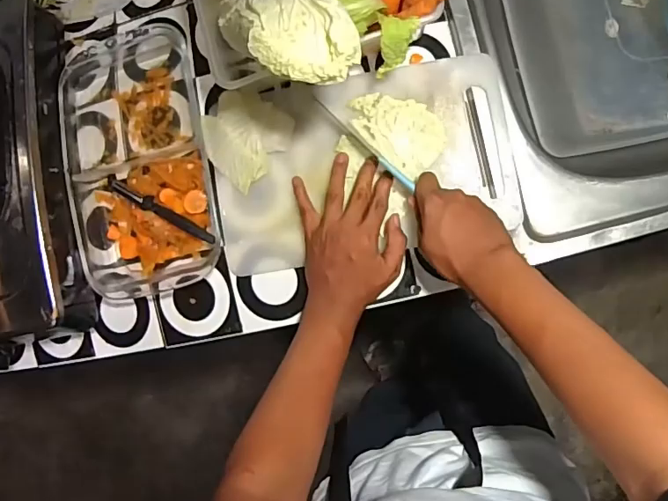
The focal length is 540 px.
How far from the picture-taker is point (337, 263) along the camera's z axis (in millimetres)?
541

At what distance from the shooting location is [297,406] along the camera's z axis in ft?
1.486

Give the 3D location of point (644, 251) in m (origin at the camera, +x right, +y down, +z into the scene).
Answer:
(0.879, 0.012, 1.368)

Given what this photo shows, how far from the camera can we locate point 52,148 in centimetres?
56.6

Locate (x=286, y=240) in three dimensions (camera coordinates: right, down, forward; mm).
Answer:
(-53, -10, 596)

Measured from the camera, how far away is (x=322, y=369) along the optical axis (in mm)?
496

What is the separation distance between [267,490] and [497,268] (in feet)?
0.863

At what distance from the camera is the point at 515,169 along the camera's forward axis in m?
0.566

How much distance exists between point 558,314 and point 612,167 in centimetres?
33.6

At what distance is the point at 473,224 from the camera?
1.577ft

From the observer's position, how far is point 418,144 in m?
0.566

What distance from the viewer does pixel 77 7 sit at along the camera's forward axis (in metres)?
0.616

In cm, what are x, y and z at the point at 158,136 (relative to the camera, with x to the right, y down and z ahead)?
(-20.6, -12.7, 59.7)

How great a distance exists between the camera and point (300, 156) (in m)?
0.584
